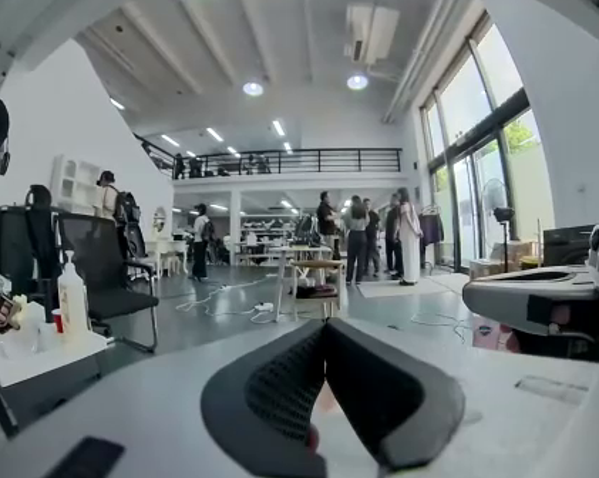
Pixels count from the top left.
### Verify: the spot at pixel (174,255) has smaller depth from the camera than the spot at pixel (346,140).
yes

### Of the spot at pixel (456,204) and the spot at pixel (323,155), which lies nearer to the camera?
That would be the spot at pixel (456,204).

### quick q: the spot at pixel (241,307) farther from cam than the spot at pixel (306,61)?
no

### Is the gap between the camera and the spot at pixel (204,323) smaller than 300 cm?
yes

